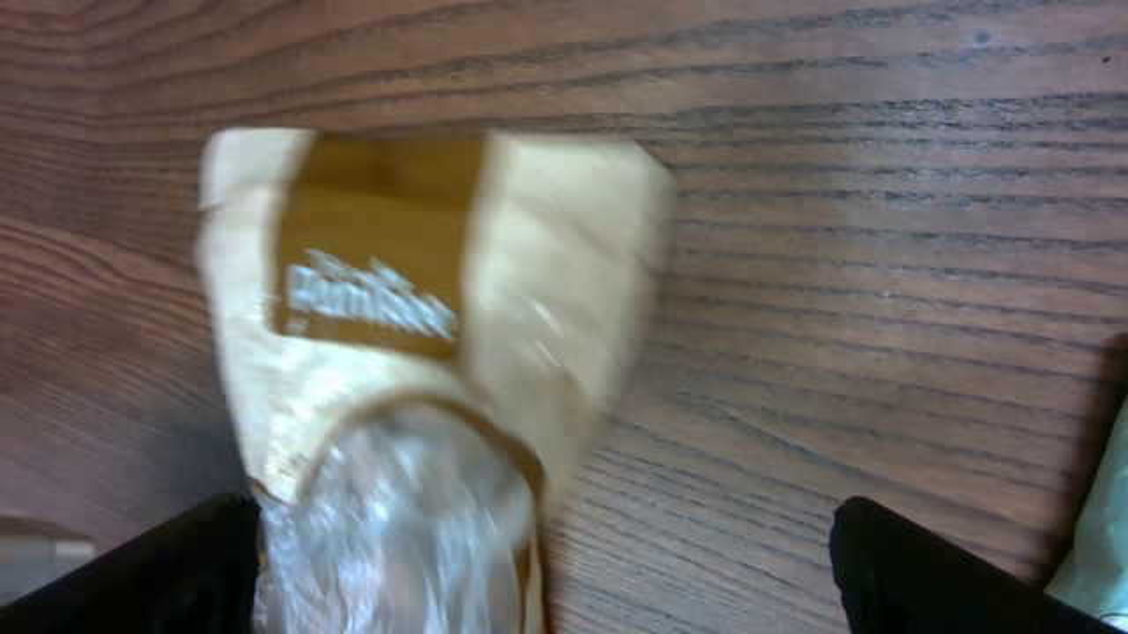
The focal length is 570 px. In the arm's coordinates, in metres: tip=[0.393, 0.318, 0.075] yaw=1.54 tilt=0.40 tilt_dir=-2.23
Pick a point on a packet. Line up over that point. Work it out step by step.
Packet: at (429, 265)
Where the gripper would land: (648, 382)
Error right in the image ≈ -0.060 m
Error up in the image ≈ 0.034 m
Image right, in the arm's axes = (cos(yaw), sin(yaw)) = (cos(1.54), sin(1.54)) = (0.031, 1.000)
Image up, in the arm's axes = (-sin(yaw), cos(yaw)) = (-1.000, 0.031)
Move = error right × image right + error up × image up = -0.060 × (0.031, 1.000) + 0.034 × (-1.000, 0.031) = (-0.036, -0.059) m
New position = tip + move = (0.393, 0.318) + (-0.036, -0.059) = (0.357, 0.259) m
Distance to move = √((-0.036)² + (-0.059)²) = 0.069 m
Already lined up (within 0.02 m)? 0.069 ≥ 0.02, so no
